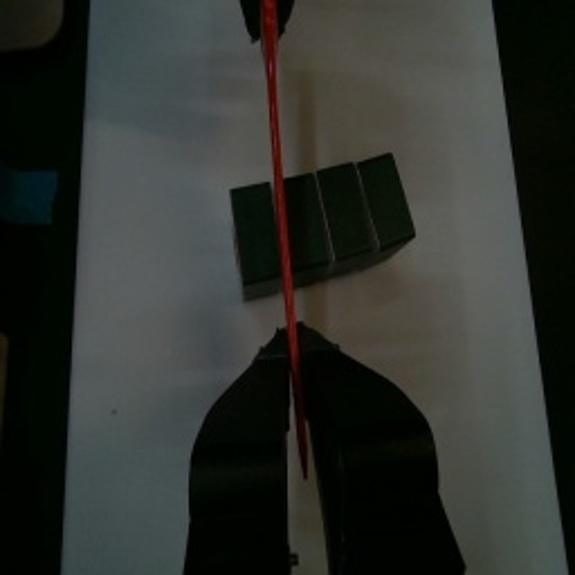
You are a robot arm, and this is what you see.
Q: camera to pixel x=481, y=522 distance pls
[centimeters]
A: 17.9
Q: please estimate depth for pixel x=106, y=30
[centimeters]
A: 20.5
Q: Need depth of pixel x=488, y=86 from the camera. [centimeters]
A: 22.0
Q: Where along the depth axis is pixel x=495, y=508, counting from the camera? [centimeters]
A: 18.1
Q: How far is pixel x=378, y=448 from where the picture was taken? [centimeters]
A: 7.2
